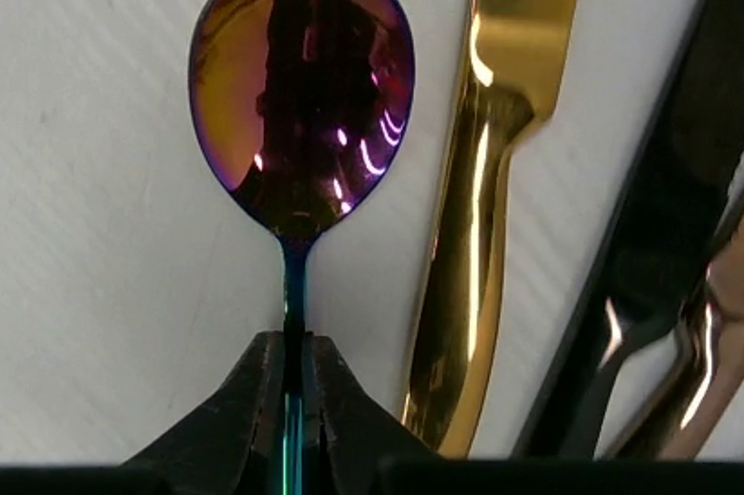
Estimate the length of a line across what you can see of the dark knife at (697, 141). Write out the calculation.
Physical span ~ 1.8 cm
Edges: (653, 123), (738, 158)
Span in pixels = sqrt((738 - 653)**2 + (158 - 123)**2) = 92 px
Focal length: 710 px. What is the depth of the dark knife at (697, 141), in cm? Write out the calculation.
Distance = focal length * physical span / span in pixels = 710 * 1.8 / 92 = 13.9 cm
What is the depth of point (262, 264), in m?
0.15
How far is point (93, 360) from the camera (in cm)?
15.5
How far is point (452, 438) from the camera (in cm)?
15.2
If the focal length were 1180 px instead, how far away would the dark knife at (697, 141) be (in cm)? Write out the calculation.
Distance = focal length * physical span / span in pixels = 1180 * 1.8 / 92 = 23.1 cm
